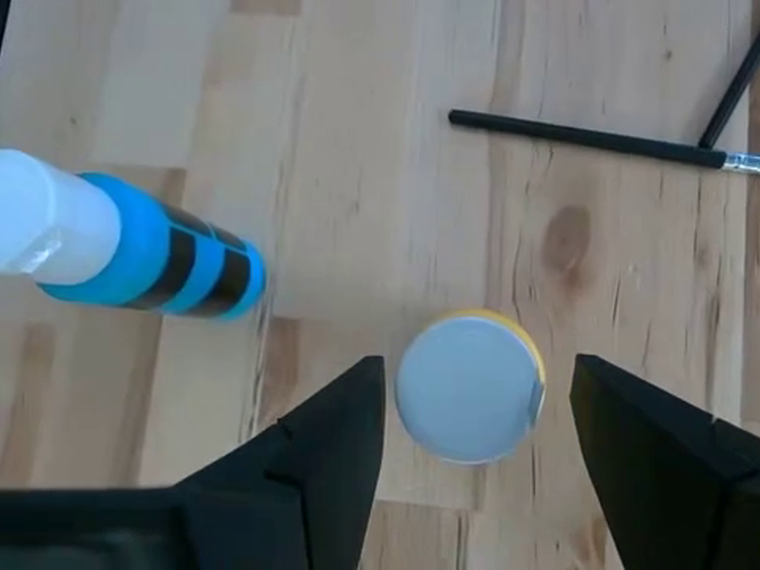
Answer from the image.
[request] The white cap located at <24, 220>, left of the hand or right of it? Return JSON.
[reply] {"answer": "left"}
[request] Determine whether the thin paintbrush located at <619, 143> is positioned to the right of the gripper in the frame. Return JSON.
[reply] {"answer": true}
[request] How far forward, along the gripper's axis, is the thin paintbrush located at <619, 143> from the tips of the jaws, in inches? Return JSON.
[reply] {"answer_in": 4.1}
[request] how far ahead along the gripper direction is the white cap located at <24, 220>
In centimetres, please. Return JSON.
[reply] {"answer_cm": 0.7}
